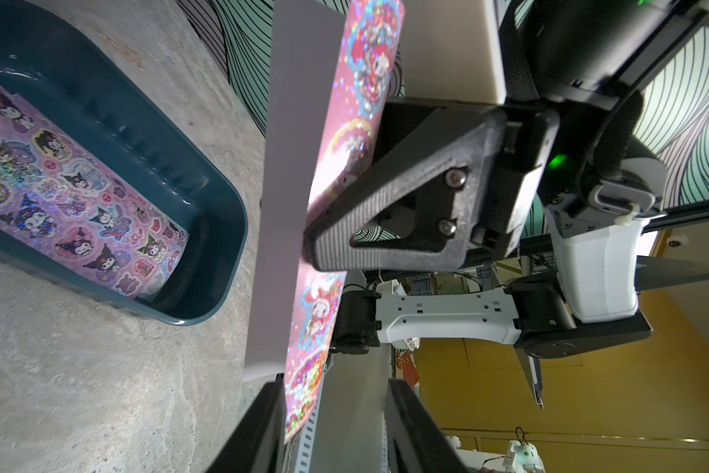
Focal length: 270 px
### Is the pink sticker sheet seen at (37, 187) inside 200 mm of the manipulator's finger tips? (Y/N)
N

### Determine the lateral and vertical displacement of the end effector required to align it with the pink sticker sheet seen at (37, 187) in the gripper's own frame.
left 23.4 cm, then up 2.8 cm

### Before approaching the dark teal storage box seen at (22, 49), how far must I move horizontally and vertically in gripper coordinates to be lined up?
left 24.0 cm, then up 11.7 cm

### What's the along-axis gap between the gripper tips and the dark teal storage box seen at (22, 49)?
about 18.1 cm

